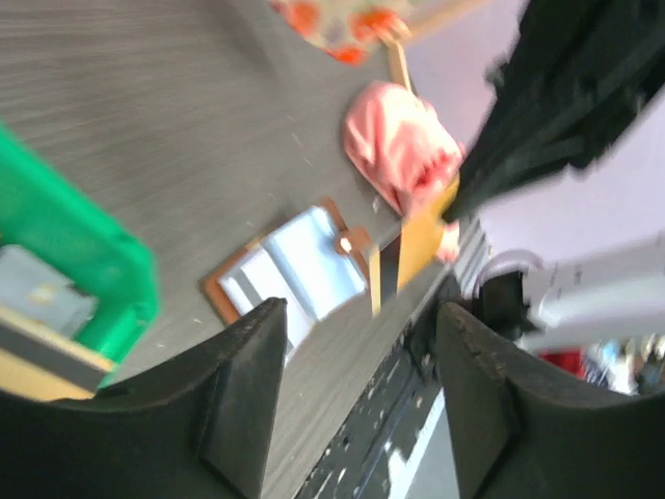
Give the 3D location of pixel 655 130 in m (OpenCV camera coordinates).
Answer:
(0.503, -0.186, 0.658)

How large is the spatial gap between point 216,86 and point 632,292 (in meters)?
0.465

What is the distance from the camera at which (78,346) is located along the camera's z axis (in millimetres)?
248

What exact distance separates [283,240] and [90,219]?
201 millimetres

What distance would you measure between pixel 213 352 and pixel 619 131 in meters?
0.205

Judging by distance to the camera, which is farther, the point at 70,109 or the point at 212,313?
the point at 212,313

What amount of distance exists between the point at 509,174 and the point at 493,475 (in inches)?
6.23

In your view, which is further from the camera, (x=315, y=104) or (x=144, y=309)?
(x=315, y=104)

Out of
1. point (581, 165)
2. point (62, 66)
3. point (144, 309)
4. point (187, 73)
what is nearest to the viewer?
point (581, 165)

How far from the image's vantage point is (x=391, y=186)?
23.12 inches

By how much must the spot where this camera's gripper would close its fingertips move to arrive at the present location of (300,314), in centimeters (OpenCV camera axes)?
(-3.8, 4.2, 27.3)

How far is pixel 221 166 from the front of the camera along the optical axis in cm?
40.6

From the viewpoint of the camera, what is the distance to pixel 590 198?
0.753 meters

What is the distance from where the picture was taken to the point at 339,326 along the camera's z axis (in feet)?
1.559

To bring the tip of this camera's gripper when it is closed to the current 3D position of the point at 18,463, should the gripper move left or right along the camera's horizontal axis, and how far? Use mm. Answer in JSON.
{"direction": "left", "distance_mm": 37}

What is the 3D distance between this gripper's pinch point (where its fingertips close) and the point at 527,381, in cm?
7.8

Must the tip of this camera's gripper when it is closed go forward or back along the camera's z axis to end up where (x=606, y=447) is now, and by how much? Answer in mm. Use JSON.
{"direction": "back", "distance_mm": 102}

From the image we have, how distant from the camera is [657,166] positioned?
678 mm

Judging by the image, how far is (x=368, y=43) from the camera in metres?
0.420

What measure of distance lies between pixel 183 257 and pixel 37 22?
0.599 ft

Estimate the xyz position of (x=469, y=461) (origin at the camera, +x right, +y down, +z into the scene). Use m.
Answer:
(0.031, 0.048, 0.099)

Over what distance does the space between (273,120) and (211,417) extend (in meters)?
0.430

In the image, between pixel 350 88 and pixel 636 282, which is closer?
pixel 636 282

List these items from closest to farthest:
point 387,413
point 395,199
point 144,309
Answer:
point 144,309, point 387,413, point 395,199

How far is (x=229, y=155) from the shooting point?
16.40 inches

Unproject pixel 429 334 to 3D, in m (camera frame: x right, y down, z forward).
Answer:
(0.132, 0.114, 0.598)

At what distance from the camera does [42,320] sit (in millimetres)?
258
